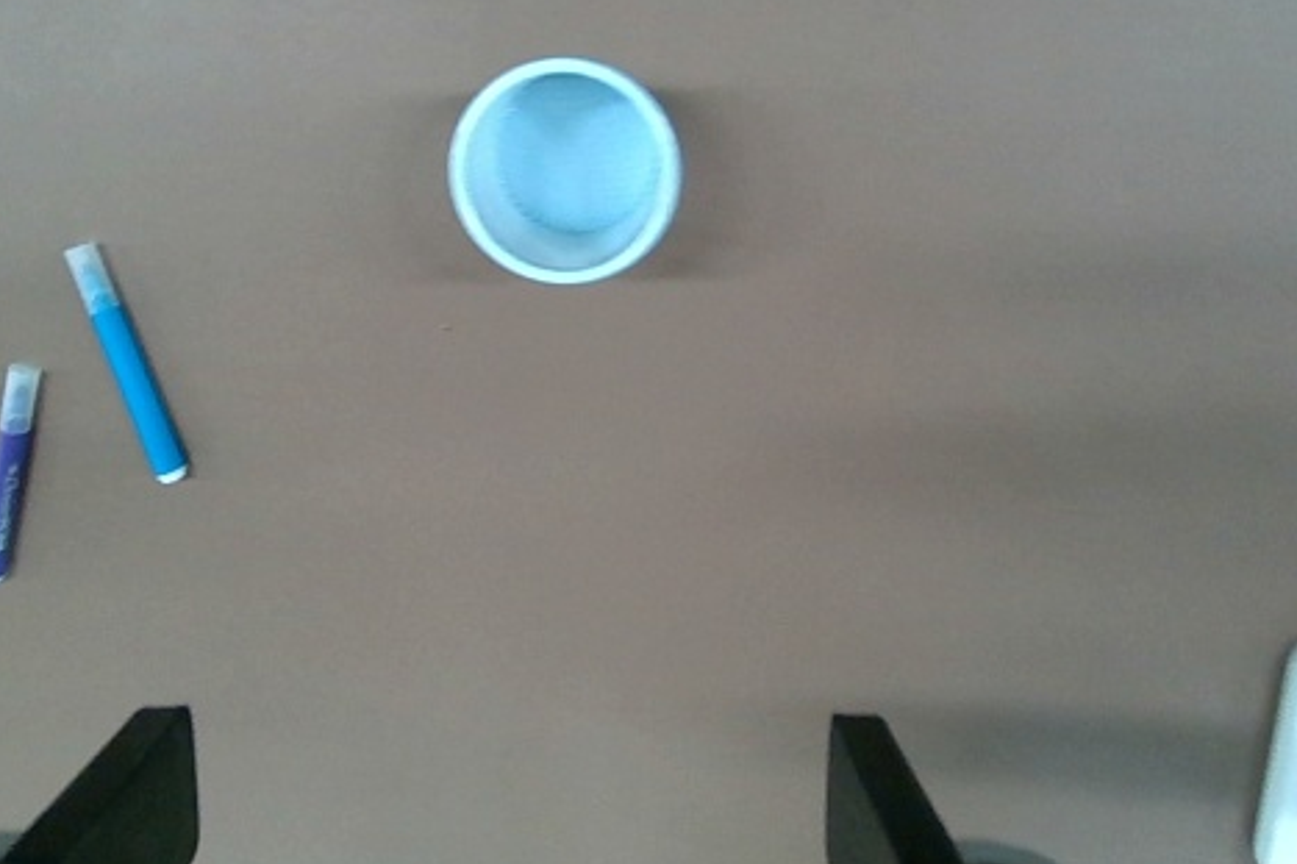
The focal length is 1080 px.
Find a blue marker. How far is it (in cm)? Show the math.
Position in the image: (93, 276)
Edge pixels: (79, 244), (175, 478)
Size in the image = sqrt((175 - 79)**2 + (478 - 244)**2) = 253 px
True size ~ 13.1 cm
Depth = focal length * true size / size in the image = 1080 * 13.1 / 253 = 55.9 cm
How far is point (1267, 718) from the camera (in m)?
0.58
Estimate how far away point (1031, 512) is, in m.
0.56
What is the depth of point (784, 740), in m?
0.60
